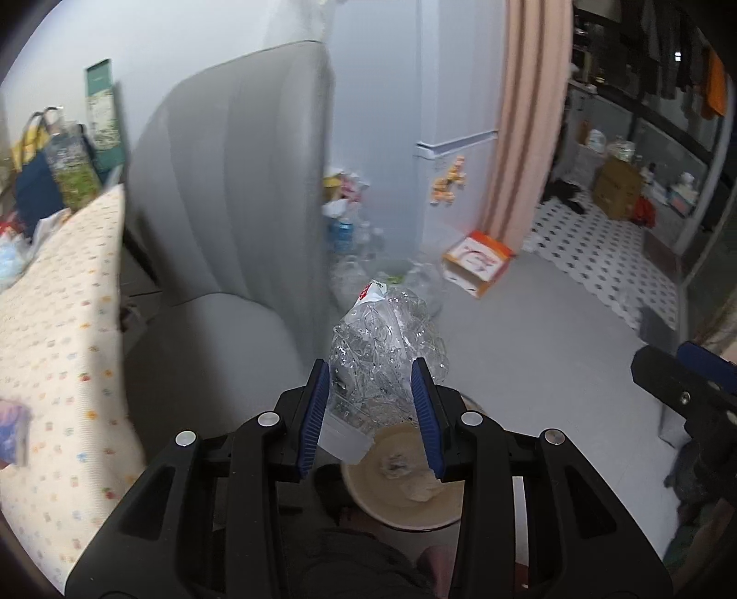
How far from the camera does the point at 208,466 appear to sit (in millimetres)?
61

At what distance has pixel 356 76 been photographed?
69.3 cm

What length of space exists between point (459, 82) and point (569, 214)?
150.0 cm

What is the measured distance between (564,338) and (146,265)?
5.110 feet

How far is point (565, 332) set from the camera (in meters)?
0.956

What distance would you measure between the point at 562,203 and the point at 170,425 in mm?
2364

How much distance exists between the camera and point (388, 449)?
54.9cm

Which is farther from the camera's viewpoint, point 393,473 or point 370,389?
point 393,473

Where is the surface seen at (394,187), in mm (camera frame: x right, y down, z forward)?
(86, -358, 898)

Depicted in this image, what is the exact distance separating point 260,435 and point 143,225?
1.951 ft

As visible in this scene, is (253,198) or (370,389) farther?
(253,198)

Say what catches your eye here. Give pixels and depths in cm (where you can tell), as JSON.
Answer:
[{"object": "crumpled clear plastic wrapper", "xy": [384, 354]}, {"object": "dotted cloth", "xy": [60, 322]}, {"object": "grey chair", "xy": [230, 184], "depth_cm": 40.0}]

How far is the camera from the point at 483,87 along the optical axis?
2.233 ft

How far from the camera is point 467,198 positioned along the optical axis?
100.1 cm

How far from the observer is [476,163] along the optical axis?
35.51 inches

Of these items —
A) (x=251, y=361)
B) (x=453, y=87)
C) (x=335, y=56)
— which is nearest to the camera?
(x=251, y=361)

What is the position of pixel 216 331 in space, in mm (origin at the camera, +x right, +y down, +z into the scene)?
(-297, 71, 494)

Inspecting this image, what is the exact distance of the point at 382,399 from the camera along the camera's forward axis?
0.125m
